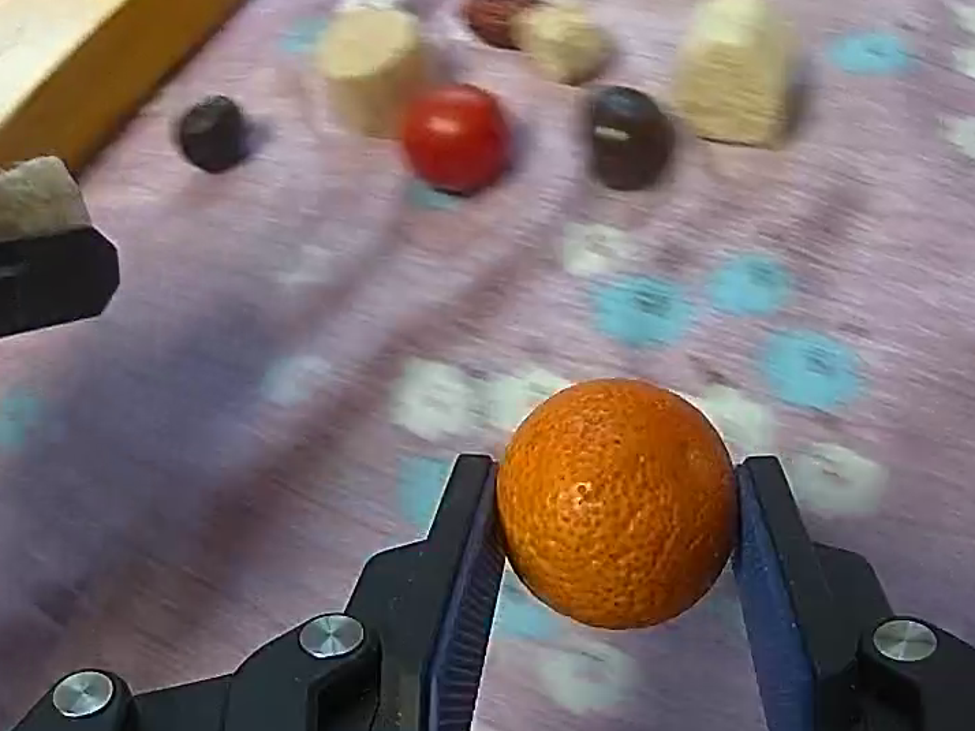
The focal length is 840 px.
Q1. How wide is the orange, for grasping purposes?
A1. 0.031 metres.

Q2. Ignore everything else; how wide is the dark fruit at pixel (626, 130)?
A2. 0.023 metres.

Q3. In the real world, how wide is the red tomato?
A3. 0.029 metres.

